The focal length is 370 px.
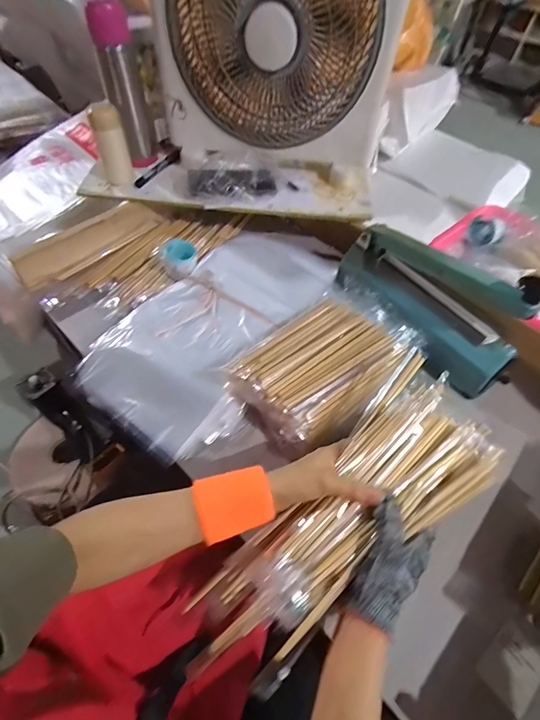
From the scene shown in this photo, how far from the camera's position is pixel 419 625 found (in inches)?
15.54

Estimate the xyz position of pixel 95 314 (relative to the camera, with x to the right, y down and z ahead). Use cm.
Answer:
(-29.0, -7.6, 60.9)

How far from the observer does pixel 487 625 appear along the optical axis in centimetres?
39.0

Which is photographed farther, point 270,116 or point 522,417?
point 270,116

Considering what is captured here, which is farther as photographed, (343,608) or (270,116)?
(270,116)

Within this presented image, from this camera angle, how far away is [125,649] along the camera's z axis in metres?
0.40

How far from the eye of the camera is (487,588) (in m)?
0.41

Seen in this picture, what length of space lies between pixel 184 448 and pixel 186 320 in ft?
0.66

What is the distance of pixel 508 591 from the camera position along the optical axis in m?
0.41

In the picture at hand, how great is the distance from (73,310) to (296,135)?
1.828 feet

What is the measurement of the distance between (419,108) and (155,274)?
3.889ft

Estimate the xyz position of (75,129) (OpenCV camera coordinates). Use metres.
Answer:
(-0.554, -0.657, 1.047)

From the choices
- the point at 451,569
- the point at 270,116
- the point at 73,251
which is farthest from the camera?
the point at 270,116

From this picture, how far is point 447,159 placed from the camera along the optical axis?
4.512 feet

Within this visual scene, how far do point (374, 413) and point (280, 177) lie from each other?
501 millimetres

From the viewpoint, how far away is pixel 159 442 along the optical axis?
1.603 ft

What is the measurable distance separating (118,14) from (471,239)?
2.371 feet

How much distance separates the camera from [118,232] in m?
0.67

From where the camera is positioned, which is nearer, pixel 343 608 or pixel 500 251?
pixel 343 608

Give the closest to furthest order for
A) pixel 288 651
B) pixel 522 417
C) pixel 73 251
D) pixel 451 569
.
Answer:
pixel 288 651 < pixel 451 569 < pixel 522 417 < pixel 73 251

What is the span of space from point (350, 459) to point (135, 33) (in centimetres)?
74.6

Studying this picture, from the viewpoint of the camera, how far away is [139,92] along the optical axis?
67.0cm

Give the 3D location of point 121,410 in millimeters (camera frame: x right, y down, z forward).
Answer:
(-204, 70, 505)
